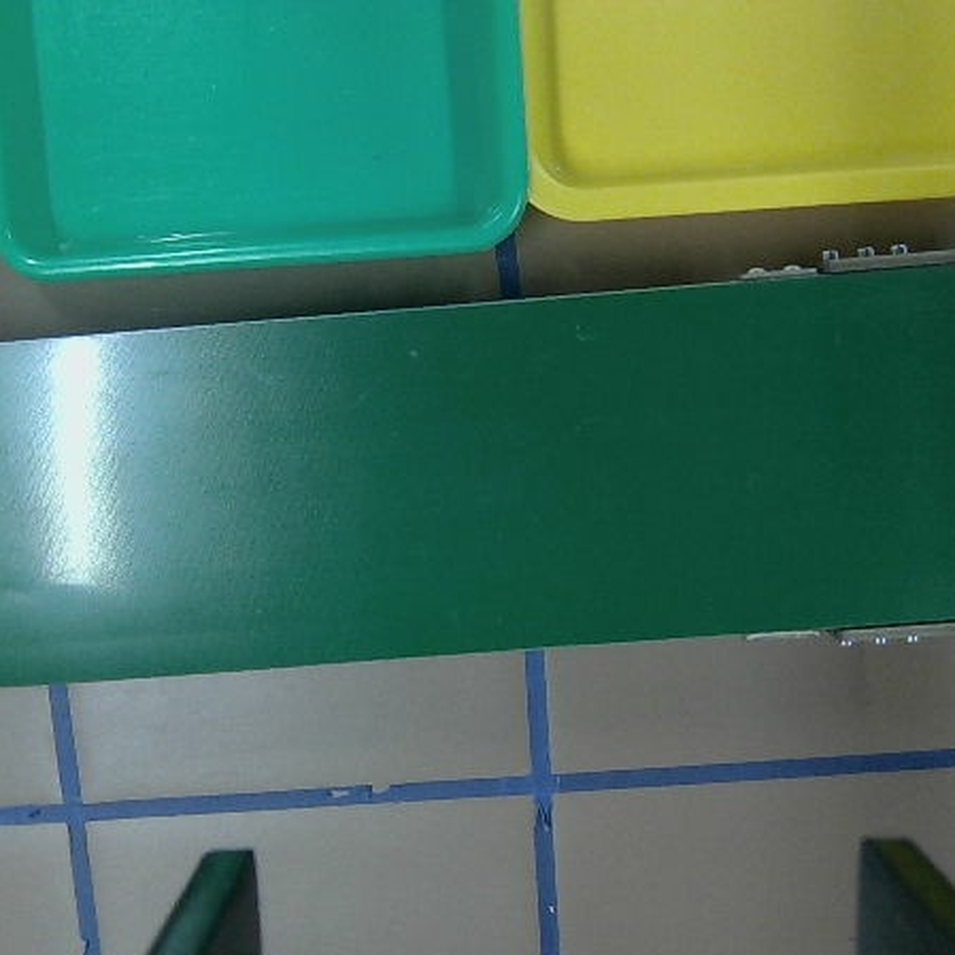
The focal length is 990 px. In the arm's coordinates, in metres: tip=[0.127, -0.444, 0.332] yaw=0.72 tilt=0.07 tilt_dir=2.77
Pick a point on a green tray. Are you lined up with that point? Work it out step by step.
Green tray: at (160, 137)
Going straight down, the gripper lands at: (527, 611)
Gap right in the image ≈ -0.168 m
Gap up in the image ≈ 0.222 m
Image right, in the arm's axes = (cos(yaw), sin(yaw)) = (cos(0.72), sin(0.72)) = (0.752, 0.659)
Image up, in the arm's axes = (-sin(yaw), cos(yaw)) = (-0.659, 0.752)
Move = gap right × image right + gap up × image up = -0.168 × (0.752, 0.659) + 0.222 × (-0.659, 0.752) = (-0.273, 0.056) m
Goal = tip + move = (0.127, -0.444) + (-0.273, 0.056) = (-0.146, -0.388) m
Distance to move = √((-0.273)² + 0.056²) = 0.279 m
Lined up (within 0.02 m)? 0.279 ≥ 0.02, so no
